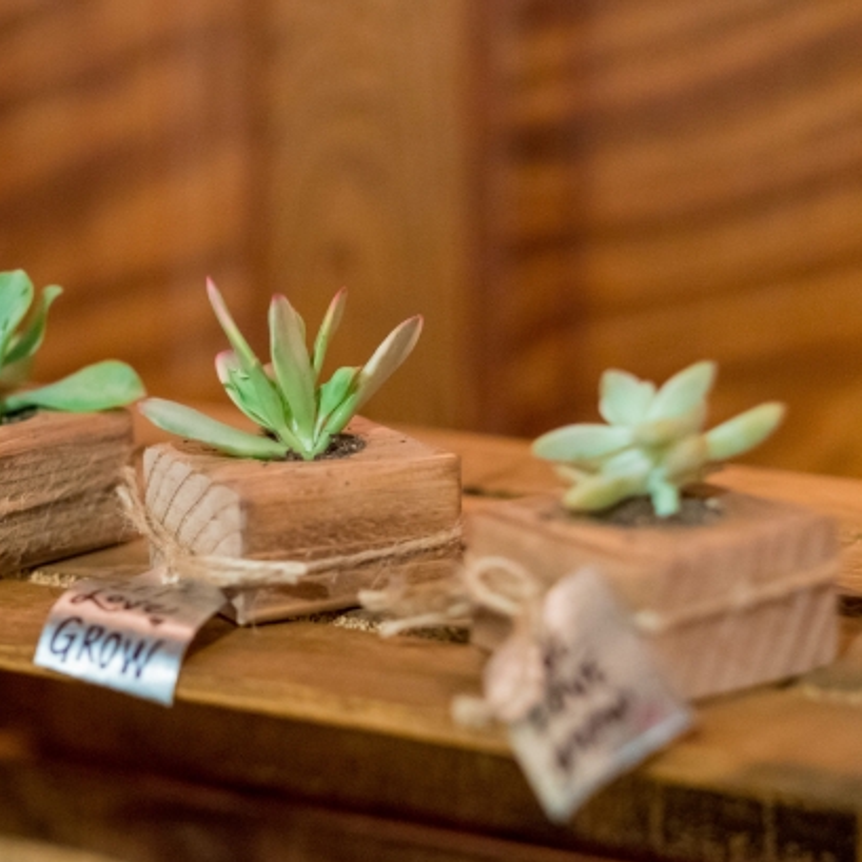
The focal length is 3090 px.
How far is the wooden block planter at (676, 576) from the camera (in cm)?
95.2
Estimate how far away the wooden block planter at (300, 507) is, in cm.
101.8
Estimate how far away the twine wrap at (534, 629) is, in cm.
94.6
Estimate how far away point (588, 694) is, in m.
0.93
